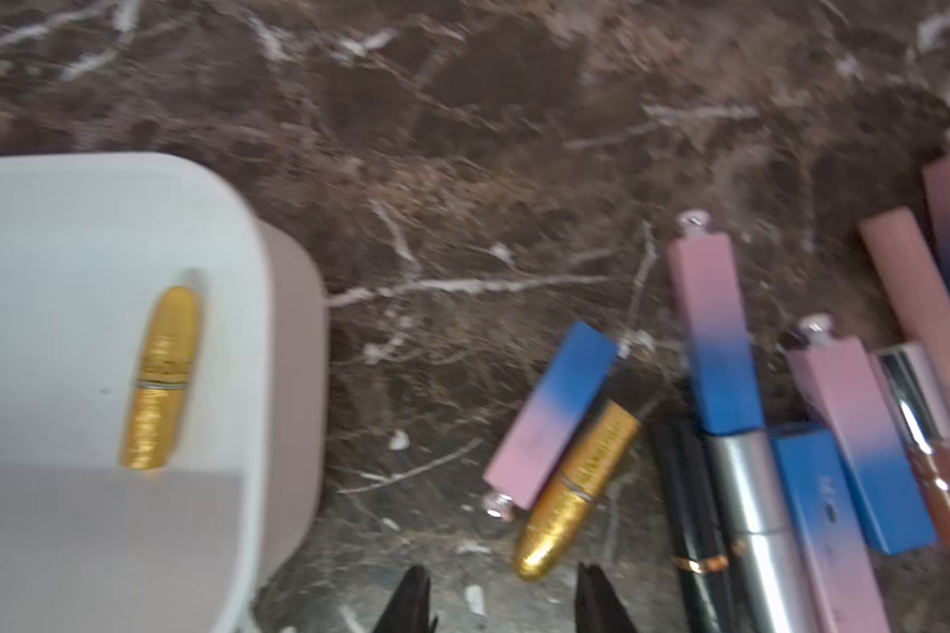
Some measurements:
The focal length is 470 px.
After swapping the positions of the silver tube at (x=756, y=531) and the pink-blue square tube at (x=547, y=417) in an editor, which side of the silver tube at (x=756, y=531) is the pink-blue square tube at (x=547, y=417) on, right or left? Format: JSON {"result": "right"}
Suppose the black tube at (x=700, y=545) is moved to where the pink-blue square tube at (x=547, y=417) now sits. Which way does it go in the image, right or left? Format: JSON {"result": "left"}
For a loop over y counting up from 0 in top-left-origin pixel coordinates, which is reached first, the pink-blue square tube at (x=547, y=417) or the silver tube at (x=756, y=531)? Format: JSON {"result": "the pink-blue square tube"}
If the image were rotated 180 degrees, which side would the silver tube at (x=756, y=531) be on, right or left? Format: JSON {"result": "left"}
